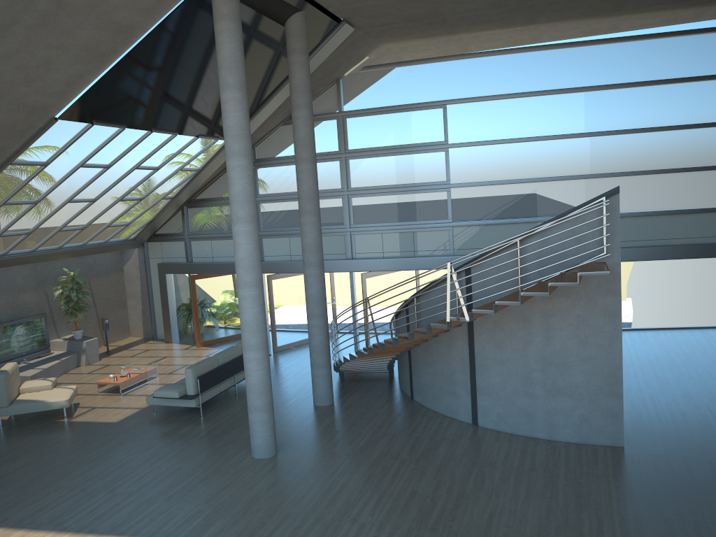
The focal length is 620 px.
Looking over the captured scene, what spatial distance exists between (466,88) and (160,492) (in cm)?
1026

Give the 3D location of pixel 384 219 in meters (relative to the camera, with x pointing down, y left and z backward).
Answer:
(-1.15, -0.62, -14.66)

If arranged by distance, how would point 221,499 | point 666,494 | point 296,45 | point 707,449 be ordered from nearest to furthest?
point 666,494
point 221,499
point 707,449
point 296,45

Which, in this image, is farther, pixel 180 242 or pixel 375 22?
pixel 180 242

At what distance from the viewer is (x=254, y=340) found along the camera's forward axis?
8.93 m

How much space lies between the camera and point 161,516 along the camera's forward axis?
24.9ft

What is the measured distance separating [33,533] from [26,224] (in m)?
7.12

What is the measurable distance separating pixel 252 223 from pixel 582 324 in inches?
191

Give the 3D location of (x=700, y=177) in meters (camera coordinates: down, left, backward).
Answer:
(-1.93, -7.28, -13.20)

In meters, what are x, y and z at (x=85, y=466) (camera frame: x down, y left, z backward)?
(2.96, 4.08, -9.28)

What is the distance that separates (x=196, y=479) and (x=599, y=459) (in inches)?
217

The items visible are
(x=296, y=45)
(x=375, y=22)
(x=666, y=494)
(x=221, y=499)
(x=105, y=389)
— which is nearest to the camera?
(x=666, y=494)

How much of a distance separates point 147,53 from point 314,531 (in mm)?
7084

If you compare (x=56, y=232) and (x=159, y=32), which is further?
(x=56, y=232)

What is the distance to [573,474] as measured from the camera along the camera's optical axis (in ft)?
26.2

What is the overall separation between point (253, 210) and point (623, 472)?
19.8 feet

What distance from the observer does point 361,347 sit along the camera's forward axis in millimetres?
15594

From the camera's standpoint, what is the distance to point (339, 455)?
905 centimetres

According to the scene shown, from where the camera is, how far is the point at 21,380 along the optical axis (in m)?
13.5

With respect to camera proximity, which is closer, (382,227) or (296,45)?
(296,45)

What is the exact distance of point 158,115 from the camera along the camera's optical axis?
11.3 m

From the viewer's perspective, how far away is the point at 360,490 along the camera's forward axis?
7.92m

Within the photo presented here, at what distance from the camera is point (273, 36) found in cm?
1086
